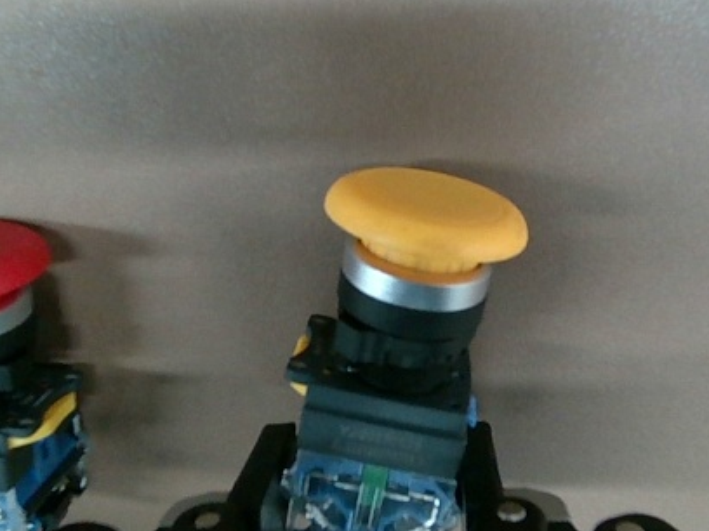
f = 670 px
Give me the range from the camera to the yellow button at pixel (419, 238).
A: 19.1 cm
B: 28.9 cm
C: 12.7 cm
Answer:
C
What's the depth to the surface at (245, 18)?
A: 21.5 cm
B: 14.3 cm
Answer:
B
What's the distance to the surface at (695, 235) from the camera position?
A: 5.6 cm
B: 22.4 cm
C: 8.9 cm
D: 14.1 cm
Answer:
D
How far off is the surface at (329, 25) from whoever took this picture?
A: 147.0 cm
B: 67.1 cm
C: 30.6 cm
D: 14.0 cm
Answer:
D
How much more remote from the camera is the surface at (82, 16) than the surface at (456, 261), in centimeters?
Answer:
2.1 cm
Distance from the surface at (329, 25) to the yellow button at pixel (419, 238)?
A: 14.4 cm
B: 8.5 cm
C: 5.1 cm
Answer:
C
